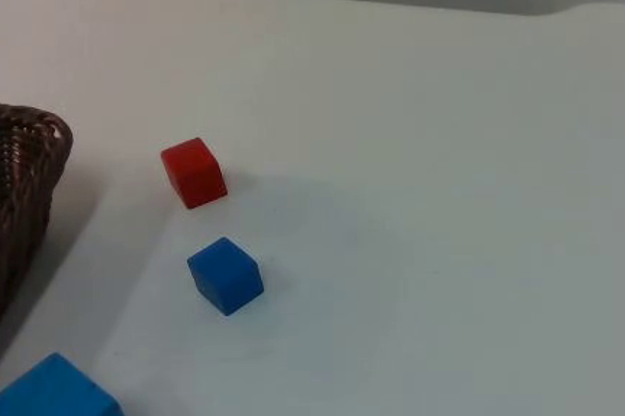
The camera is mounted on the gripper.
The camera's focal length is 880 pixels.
Prompt: teleop here, will the small blue block at [225, 273] fit between the pads at 2 centimetres open? Write 1 for yes and 0 for no.
Response: 0

Prompt: what depth is the small red block at [192, 171] at
Use cm.
Response: 56.0 centimetres.

